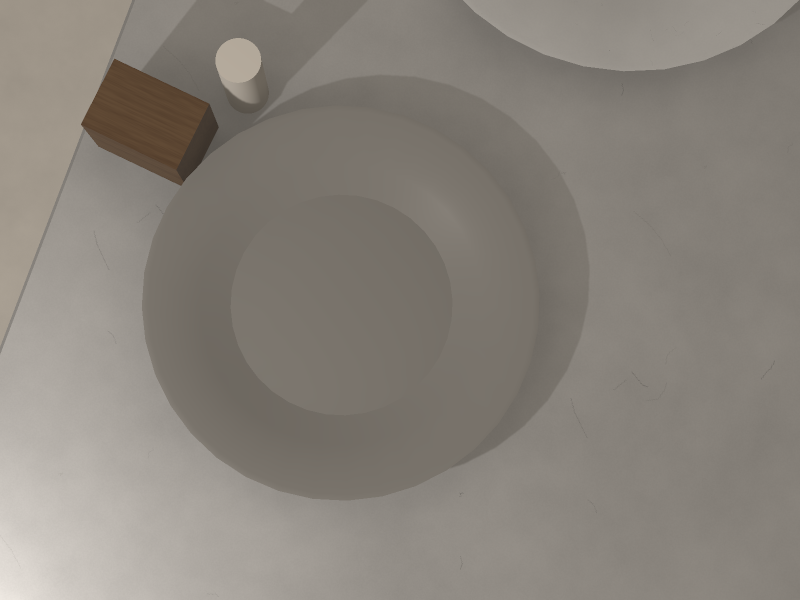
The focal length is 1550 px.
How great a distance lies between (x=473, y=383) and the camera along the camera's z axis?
818mm

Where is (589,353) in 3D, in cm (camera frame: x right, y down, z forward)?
(10.2, 2.9, 83.6)

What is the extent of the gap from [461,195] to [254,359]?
141mm

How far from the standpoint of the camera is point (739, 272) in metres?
0.84

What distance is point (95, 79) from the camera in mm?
1474

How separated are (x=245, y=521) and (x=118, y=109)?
0.23m

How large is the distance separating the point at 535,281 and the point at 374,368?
0.320ft

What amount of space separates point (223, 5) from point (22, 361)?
222mm

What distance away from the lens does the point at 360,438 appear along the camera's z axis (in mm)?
818

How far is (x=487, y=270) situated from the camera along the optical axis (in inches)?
32.54

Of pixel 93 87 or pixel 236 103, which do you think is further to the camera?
pixel 93 87

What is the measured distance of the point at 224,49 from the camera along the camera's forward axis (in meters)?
0.78

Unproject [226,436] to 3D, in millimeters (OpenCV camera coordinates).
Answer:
(-90, 71, 806)

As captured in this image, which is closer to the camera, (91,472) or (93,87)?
(91,472)

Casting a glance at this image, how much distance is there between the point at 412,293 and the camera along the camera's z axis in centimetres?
83.2

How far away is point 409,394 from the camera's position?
826mm
